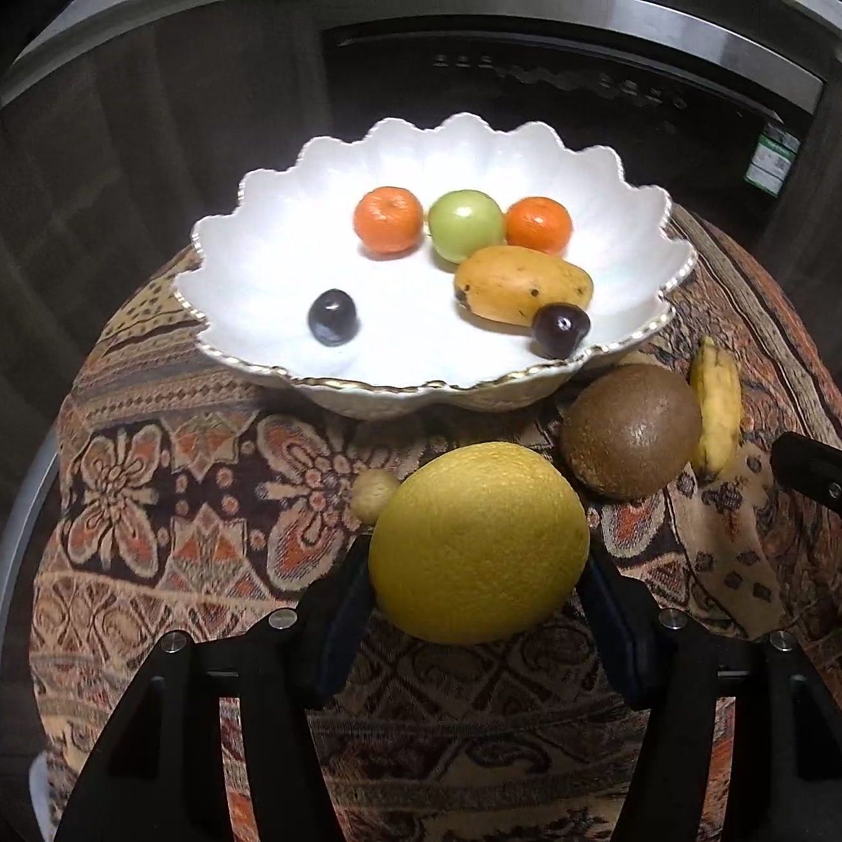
The large yellow citrus fruit located at (479, 548) width? Measure in centimeters. Leave out the unit.
Answer: 5.7
Work out whether the short yellow banana-like fruit located at (713, 370) or the brown kiwi located at (630, 431) is the more distant one.
Answer: short yellow banana-like fruit
The large yellow citrus fruit located at (479, 548) is how far from the camera? Measure in centimeters. Leave out the unit.
Answer: 8.9
Give me the range from the camera to the green apple located at (465, 220). Measure in centimeters. Leave out the unit.
Answer: 20.4
Where along the depth axis is the white scalloped bowl located at (288, 243), counting from the camera? Measure in centimeters. Leave out the unit.
Answer: 22.3
